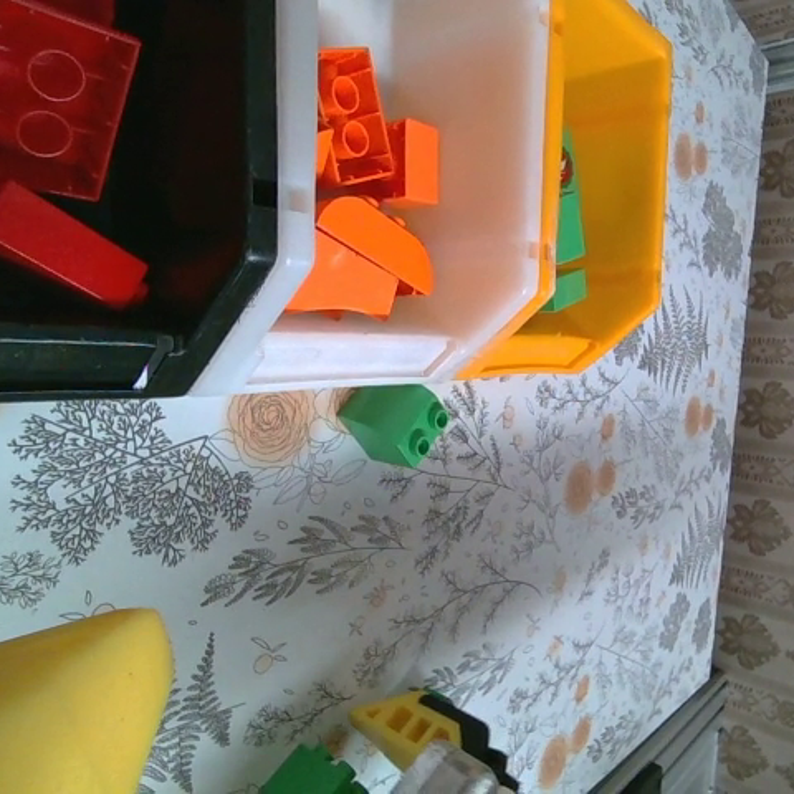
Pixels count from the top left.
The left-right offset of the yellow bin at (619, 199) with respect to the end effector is 76 millimetres right.
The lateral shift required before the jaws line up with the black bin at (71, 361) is 107 millimetres left.
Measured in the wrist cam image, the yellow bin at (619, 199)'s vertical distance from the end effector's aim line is 16 millimetres up.
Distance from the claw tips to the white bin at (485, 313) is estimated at 184 millimetres.
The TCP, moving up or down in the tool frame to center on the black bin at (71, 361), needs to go 8 millimetres up.
